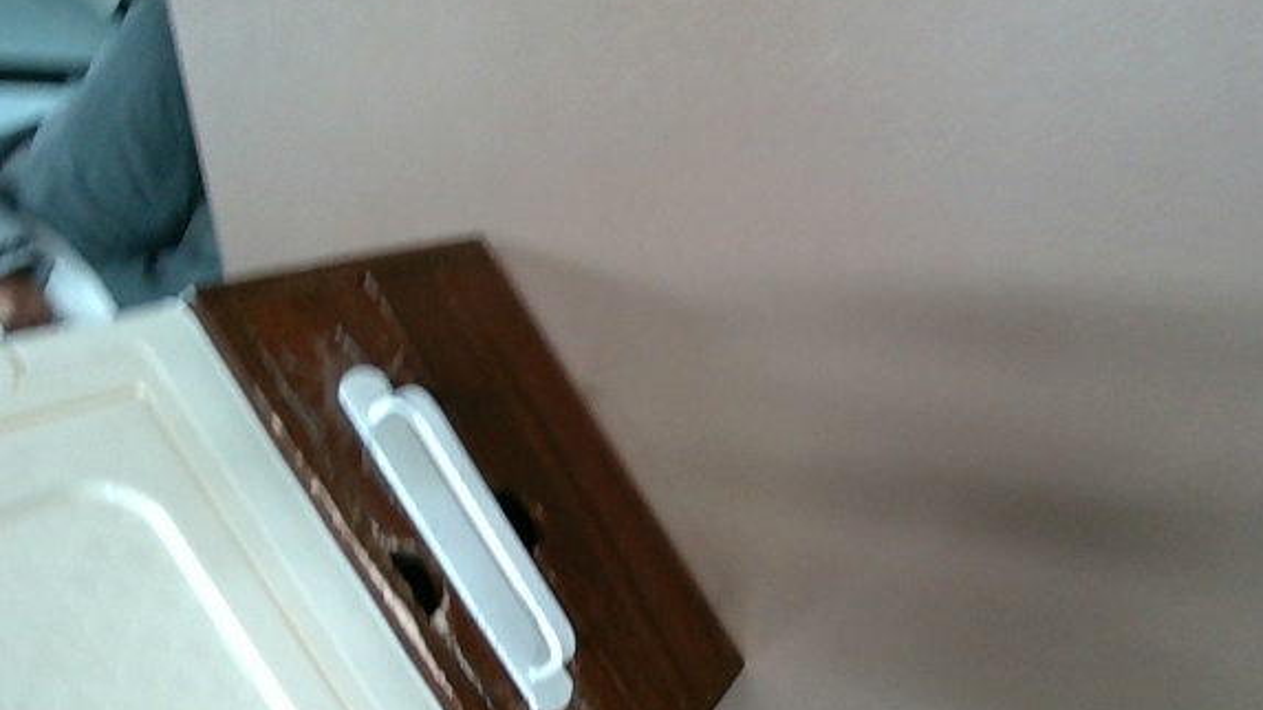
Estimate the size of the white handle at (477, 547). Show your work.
Physical size ≈ 20.6 cm
Edge pixels: (364, 367), (570, 696)
Apparent size = √((570 − 364)² + (696 − 367)²) = 388 px
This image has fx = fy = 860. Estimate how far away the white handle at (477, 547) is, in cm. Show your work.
Distance from the camera = focal length × physical size / apparent size = 860 × 20.6 / 388 = 45.7 cm
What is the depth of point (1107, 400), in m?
0.449
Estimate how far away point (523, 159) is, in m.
0.548
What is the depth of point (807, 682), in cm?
60.3
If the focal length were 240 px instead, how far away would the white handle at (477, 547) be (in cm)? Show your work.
Distance from the camera = focal length × physical size / apparent size = 240 × 20.6 / 388 = 12.7 cm
